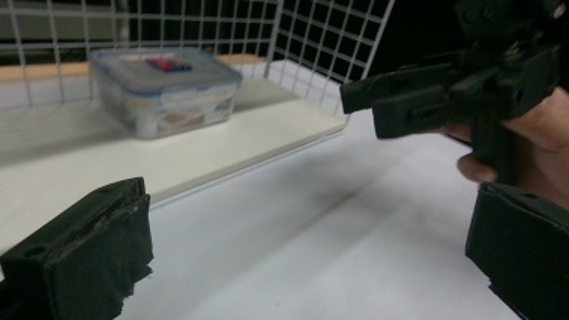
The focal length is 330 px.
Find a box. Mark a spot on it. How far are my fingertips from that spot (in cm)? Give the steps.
Where the fingertips would meet: at (305, 202), depth ≈ 11.4 cm
Box: at (168, 87), depth ≈ 27.1 cm
Forward = object depth - fingertip depth = 27.1 - 11.4 = 15.7 cm
Right of the fingertips ≈ -10.0 cm
Down from the fingertips ≈ -8.5 cm
Total distance = √(forward² + right² + down²) = √(15.7² + (-10.0)² + (-8.5)²) = 20.5 cm
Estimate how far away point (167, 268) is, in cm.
20.7
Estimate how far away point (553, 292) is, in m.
0.068
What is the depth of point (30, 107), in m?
0.290
